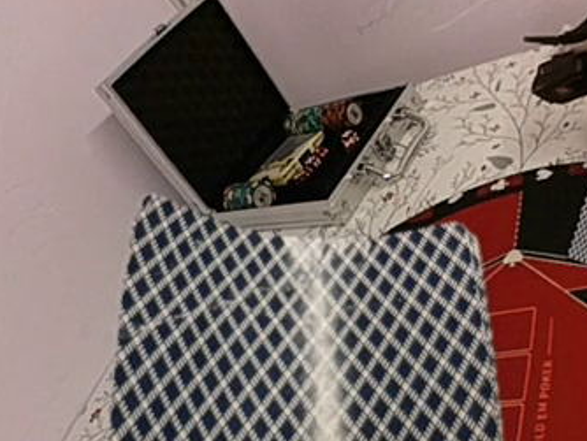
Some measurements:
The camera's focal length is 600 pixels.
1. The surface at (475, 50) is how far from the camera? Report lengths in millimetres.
744 mm from the camera.
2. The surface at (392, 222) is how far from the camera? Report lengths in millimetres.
545 mm from the camera.
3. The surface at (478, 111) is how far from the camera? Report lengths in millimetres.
606 mm from the camera.
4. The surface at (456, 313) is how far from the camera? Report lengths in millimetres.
92 mm from the camera.
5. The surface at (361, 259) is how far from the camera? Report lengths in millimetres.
101 mm from the camera.
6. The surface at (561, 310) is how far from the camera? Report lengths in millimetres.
354 mm from the camera.
